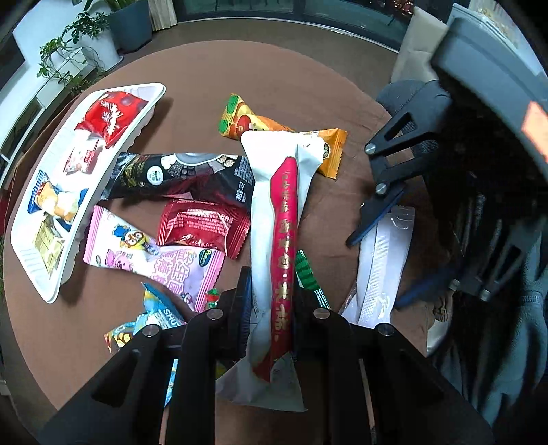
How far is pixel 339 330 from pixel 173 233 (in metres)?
0.143

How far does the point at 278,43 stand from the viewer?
4.106 ft

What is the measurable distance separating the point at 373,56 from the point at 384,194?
2.005 m

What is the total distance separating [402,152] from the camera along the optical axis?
21.2 cm

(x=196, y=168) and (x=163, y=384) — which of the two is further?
(x=196, y=168)

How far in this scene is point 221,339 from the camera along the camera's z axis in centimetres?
6.2

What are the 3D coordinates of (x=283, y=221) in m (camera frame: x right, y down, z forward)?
(0.007, 0.001, 0.097)

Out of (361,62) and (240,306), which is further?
(361,62)

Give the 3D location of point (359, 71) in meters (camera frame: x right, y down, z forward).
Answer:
(0.658, -1.073, 1.161)

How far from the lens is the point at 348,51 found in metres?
1.273

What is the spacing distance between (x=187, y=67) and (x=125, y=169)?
221 millimetres

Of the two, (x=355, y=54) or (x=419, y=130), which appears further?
(x=355, y=54)

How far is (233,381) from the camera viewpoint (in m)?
0.095

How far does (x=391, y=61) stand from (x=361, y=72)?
59.3cm

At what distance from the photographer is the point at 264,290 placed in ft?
0.318

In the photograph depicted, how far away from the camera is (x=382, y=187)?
0.134 meters

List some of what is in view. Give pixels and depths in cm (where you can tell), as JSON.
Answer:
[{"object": "white tray", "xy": [51, 294]}, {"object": "brown round table", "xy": [206, 68], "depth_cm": 25.5}, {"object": "orange packet", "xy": [329, 150]}]

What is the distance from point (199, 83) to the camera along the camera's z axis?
9.49 inches
